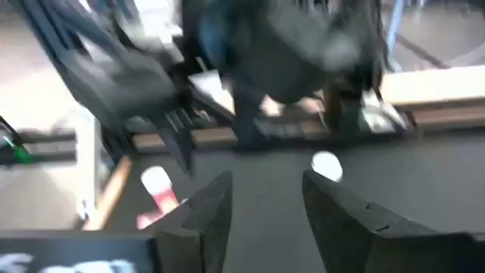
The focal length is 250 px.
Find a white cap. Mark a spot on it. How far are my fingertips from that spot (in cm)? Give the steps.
Where the fingertips would meet: pixel (267, 179), depth ~ 10.9 cm
White cap: pixel (155, 179), depth ~ 27.5 cm
Forward = object depth - fingertip depth = 27.5 - 10.9 = 16.6 cm
Right of the fingertips ~ -10.9 cm
Down from the fingertips ~ 2.8 cm
Total distance = sqrt(forward**2 + right**2 + down**2) = sqrt(16.6**2 + (-10.9)**2 + 2.8**2) = 20.1 cm
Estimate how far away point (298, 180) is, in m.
0.331
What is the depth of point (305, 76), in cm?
12.5
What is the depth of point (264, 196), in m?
0.317
